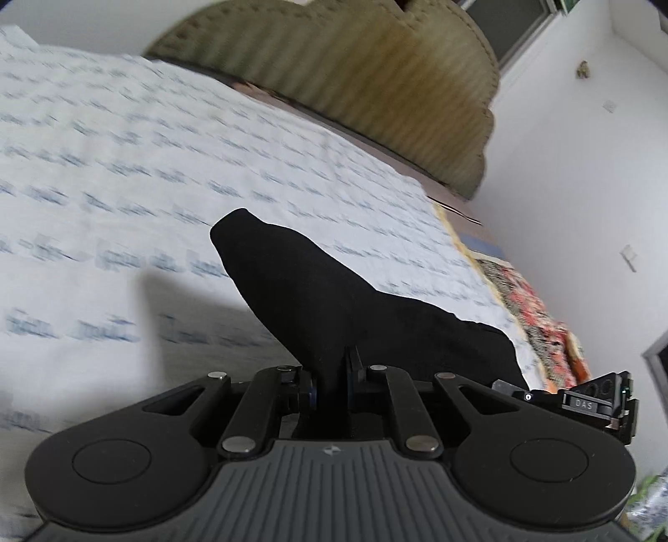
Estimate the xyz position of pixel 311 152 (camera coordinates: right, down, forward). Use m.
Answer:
(-0.043, -0.252, 0.591)

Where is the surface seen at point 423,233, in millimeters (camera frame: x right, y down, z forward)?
(212, -104, 702)

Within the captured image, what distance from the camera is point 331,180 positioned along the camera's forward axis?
1.837ft

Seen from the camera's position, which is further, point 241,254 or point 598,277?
point 598,277

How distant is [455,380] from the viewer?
0.091m

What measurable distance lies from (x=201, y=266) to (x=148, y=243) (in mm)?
51

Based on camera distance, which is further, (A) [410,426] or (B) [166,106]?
(B) [166,106]

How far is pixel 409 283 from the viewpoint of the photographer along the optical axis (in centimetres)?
47.6

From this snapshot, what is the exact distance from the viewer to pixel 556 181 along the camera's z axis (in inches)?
61.23

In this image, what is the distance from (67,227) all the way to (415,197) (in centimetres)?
86.5

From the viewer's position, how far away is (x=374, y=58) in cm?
94.2

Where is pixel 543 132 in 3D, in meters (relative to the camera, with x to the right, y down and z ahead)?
(1.421, -0.981, 1.580)

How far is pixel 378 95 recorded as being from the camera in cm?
109.7

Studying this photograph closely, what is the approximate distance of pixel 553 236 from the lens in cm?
158.1

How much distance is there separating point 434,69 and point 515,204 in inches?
45.03

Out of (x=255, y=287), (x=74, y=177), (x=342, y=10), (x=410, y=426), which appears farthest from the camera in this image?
(x=342, y=10)

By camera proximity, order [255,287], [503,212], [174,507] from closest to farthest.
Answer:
[174,507] < [255,287] < [503,212]

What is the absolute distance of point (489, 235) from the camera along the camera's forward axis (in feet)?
5.523

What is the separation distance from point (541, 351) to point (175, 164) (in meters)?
1.079

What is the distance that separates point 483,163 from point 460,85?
28.37 inches

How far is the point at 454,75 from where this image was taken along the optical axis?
3.679ft

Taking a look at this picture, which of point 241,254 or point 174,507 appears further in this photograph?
point 241,254

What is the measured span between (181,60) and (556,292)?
2126 mm
